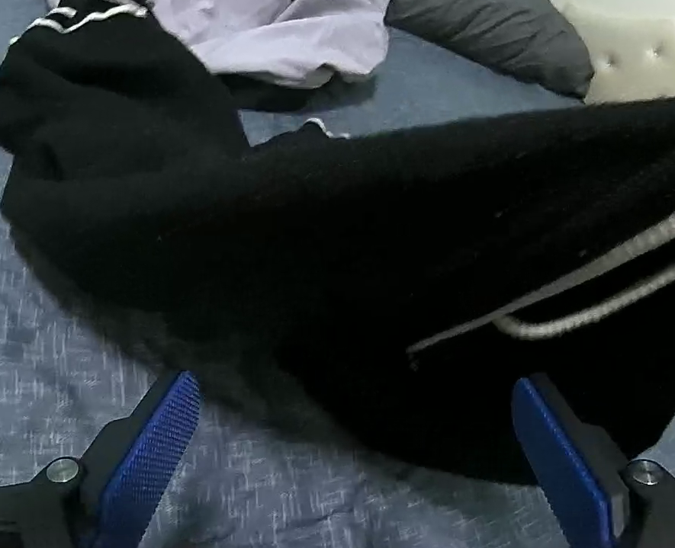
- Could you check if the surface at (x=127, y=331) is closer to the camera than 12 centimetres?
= Nope.
